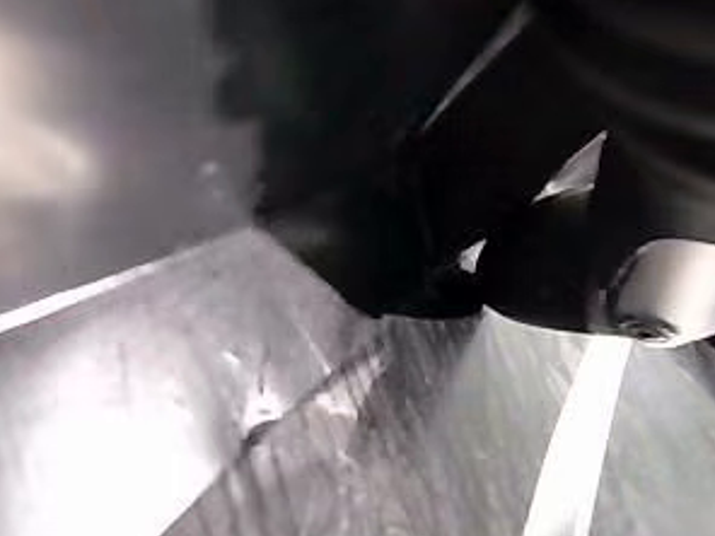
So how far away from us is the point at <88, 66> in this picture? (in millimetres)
59 millimetres
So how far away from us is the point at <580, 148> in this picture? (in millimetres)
91 millimetres
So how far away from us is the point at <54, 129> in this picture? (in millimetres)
61 millimetres
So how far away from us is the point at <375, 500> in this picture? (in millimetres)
82 millimetres
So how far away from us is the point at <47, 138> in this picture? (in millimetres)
61 millimetres
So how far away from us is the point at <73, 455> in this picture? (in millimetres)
65 millimetres
